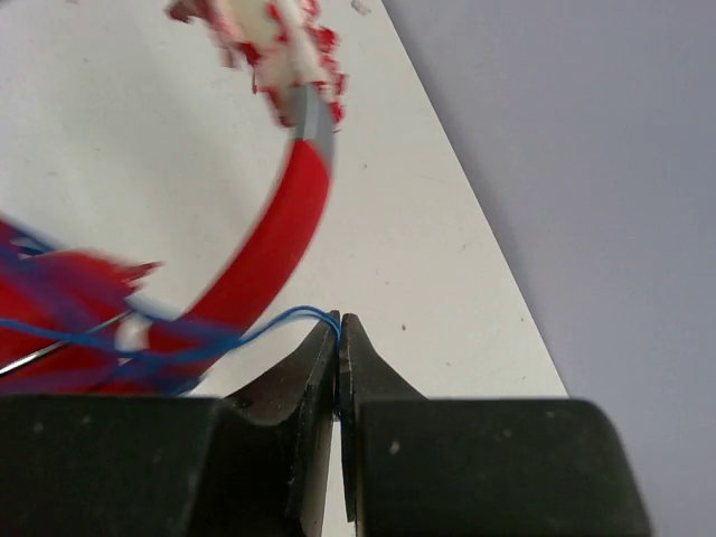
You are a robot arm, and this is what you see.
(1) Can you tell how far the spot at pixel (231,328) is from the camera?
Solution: Roughly 10 centimeters.
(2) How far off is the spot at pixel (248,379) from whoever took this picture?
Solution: Around 41 centimeters.
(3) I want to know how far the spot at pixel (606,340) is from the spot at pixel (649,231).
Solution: Looks like 15 centimeters.
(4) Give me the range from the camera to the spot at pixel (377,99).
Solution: It's 60 centimeters away.
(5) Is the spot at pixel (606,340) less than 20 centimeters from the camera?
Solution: nope
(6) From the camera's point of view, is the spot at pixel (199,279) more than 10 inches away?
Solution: yep
